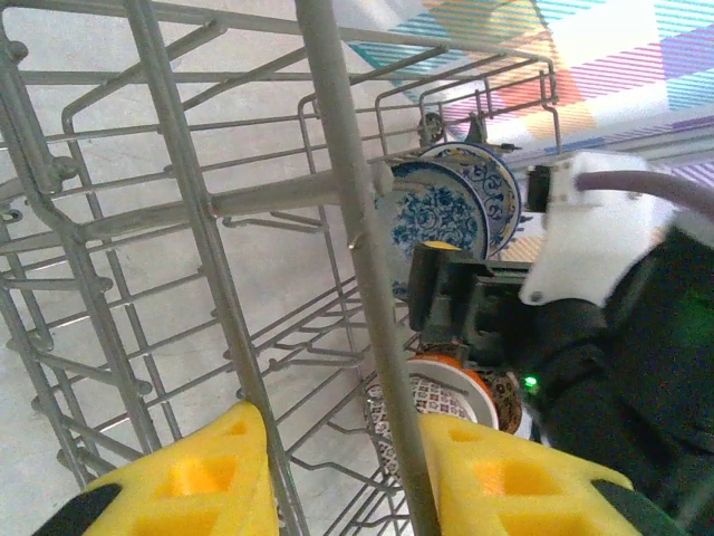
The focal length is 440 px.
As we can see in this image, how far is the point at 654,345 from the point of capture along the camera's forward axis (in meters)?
0.14

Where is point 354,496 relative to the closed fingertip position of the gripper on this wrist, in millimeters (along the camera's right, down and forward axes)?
(3, 188, 335)

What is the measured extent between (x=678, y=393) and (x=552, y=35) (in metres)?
0.44

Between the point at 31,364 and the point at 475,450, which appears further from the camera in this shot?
the point at 31,364

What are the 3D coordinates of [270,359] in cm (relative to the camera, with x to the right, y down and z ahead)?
(-6.5, 7.3, 35.6)

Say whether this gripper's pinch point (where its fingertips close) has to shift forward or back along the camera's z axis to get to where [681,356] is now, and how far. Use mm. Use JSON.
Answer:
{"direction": "forward", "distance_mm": 39}

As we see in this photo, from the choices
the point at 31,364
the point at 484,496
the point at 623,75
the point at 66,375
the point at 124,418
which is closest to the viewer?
the point at 484,496

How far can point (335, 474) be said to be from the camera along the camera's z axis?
0.41 m

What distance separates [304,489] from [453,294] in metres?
0.24

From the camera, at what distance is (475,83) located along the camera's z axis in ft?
1.70

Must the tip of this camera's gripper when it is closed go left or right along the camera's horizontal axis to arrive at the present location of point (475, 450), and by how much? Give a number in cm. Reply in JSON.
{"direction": "right", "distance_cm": 2.0}

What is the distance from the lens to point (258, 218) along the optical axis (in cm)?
35.3

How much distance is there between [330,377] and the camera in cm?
40.1

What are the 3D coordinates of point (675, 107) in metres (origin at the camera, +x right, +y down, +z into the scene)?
(0.431, -0.215, 0.575)

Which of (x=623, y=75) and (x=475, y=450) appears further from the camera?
(x=623, y=75)

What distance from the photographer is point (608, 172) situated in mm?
198

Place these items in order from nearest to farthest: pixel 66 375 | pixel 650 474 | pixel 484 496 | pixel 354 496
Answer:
pixel 484 496, pixel 650 474, pixel 66 375, pixel 354 496

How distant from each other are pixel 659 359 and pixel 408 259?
26.9 centimetres

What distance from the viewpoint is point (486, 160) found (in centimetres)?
41.4

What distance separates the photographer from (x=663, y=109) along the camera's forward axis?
583 mm

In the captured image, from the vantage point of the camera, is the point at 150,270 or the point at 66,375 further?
the point at 150,270

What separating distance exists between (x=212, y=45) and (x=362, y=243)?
0.33 meters

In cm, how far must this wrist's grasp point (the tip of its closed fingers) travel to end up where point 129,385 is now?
5.9

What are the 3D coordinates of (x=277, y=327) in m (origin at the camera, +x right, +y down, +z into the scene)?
(-0.061, 0.048, 0.364)

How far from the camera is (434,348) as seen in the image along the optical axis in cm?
42.4

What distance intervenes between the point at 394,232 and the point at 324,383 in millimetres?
151

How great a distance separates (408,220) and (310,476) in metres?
0.24
